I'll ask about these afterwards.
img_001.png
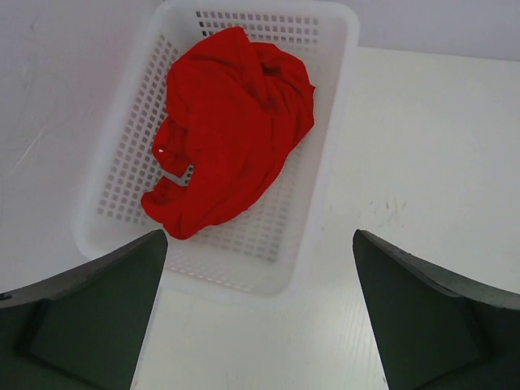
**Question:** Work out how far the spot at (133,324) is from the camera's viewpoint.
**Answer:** 11cm

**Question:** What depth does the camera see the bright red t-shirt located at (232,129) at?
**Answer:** 39cm

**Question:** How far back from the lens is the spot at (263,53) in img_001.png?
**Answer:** 42cm

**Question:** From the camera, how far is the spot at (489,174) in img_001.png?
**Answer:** 39cm

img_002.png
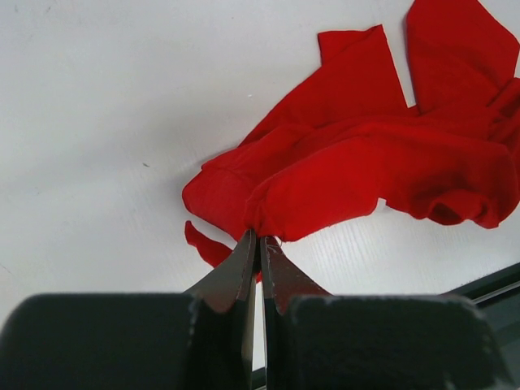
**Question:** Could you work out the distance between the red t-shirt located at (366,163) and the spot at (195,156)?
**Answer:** 18cm

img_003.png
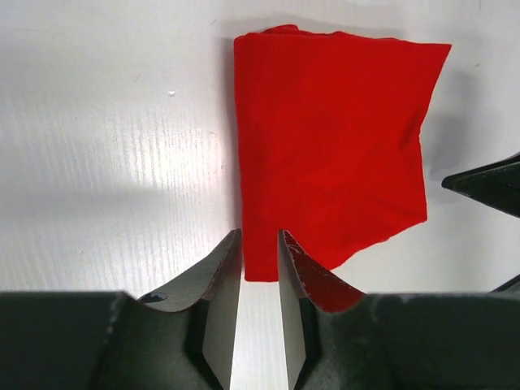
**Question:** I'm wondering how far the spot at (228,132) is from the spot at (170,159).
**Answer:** 5cm

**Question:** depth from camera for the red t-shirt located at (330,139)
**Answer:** 23cm

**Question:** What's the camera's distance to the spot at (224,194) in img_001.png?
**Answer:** 39cm

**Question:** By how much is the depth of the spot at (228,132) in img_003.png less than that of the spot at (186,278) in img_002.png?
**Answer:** 13cm

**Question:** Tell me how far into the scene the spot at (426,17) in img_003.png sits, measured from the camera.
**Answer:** 31cm

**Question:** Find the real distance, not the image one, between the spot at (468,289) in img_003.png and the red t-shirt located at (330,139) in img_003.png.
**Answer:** 39cm

